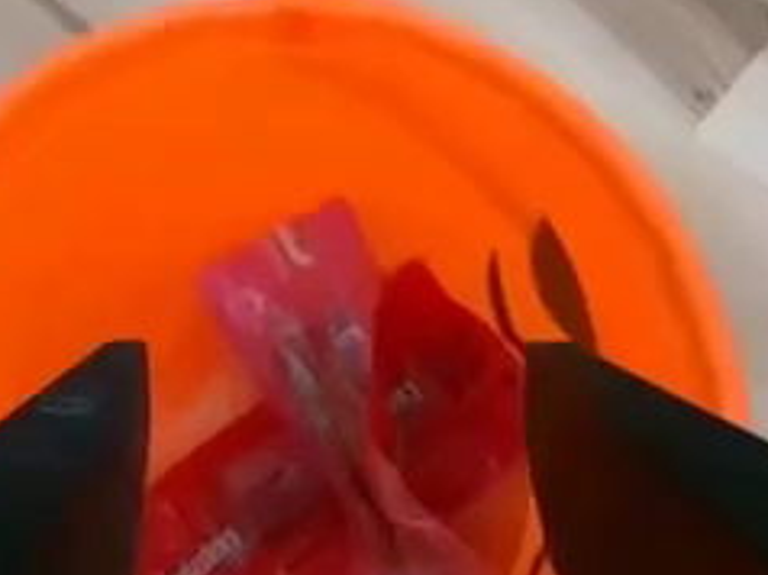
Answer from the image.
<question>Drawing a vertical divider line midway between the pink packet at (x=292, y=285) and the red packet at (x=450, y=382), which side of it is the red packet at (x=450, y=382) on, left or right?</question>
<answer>right</answer>
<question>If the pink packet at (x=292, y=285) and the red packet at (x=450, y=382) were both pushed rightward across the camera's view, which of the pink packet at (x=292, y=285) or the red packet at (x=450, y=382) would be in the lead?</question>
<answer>the red packet</answer>
